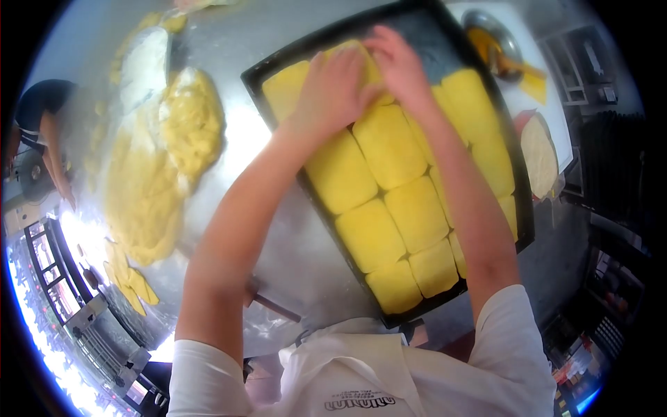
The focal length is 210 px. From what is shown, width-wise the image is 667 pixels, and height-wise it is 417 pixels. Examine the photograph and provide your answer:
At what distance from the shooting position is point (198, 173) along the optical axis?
1.170 ft

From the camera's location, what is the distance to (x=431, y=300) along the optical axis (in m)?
0.399

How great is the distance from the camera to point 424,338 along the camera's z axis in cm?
68.4

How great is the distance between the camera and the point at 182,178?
34.5 cm

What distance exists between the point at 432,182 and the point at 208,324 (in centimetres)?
39.7

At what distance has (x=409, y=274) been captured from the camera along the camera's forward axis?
0.396 metres

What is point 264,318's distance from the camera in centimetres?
46.0

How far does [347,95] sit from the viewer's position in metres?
0.261

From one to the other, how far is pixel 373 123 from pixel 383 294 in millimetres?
333

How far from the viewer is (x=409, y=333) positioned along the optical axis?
0.649 metres

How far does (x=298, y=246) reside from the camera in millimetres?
420

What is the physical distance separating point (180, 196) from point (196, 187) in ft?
0.140

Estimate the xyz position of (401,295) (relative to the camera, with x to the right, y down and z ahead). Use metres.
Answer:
(0.153, 0.197, 0.405)

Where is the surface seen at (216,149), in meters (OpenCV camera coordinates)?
(-0.211, -0.099, 0.349)

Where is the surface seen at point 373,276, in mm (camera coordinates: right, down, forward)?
(87, 146, 400)

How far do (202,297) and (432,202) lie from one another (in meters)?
0.380
